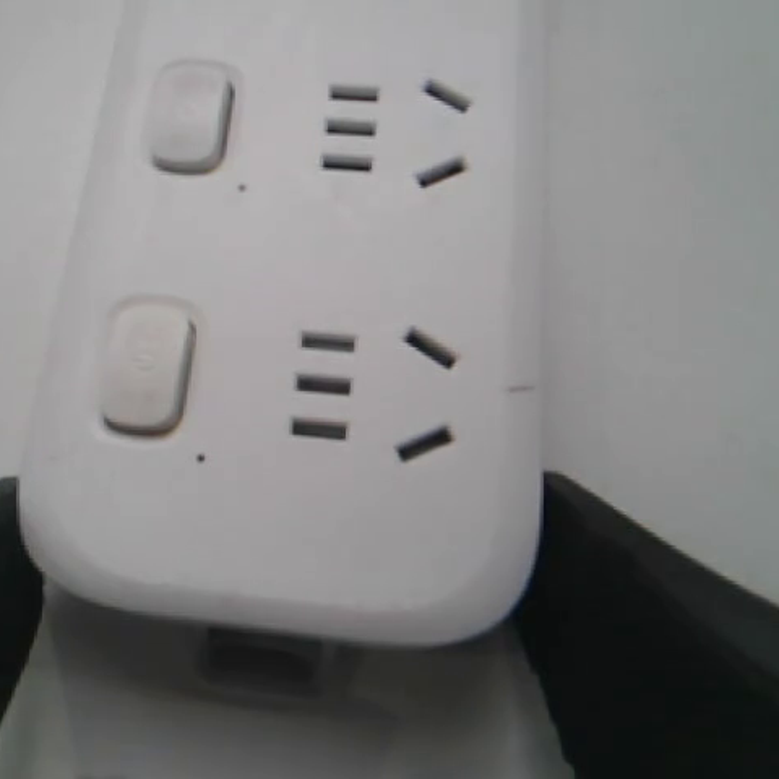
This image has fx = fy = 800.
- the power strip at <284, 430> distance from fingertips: 3.4 centimeters
